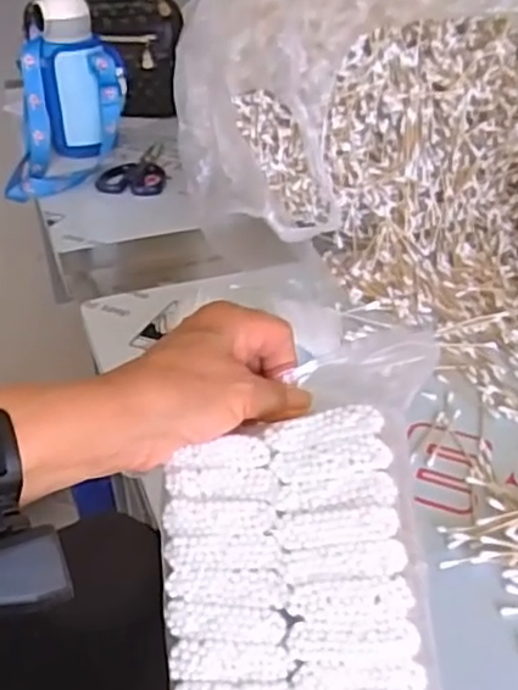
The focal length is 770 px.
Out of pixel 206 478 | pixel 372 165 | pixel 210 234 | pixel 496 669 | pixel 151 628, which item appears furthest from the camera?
pixel 210 234

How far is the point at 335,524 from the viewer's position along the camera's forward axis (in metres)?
0.34

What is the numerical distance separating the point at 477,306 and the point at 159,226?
39.7 centimetres

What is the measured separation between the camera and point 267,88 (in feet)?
2.77

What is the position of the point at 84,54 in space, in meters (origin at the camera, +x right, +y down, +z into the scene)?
(-0.232, -0.384, 1.045)

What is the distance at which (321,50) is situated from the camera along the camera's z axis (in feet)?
2.70

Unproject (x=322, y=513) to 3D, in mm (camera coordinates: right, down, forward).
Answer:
(29, 78, 347)

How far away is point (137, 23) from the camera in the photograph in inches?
46.61

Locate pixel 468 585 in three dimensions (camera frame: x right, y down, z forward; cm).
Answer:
(14.1, 16.2, 50.4)

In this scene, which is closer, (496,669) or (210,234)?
(496,669)

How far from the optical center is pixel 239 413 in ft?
1.18

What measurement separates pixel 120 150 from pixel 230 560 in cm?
89.2

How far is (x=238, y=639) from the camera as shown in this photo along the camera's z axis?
1.089 feet

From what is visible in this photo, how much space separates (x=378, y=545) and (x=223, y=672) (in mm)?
88

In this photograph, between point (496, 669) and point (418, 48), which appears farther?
point (418, 48)

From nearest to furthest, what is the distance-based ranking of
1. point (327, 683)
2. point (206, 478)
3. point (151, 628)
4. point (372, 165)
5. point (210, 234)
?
point (327, 683), point (206, 478), point (151, 628), point (372, 165), point (210, 234)

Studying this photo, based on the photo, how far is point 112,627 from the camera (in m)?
0.51

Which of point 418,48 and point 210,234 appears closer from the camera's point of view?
point 418,48

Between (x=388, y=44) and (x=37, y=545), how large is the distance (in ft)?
2.30

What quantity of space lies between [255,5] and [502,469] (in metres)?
0.57

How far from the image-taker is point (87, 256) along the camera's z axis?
2.962 ft

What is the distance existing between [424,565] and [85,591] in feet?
0.76

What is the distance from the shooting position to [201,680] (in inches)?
12.89
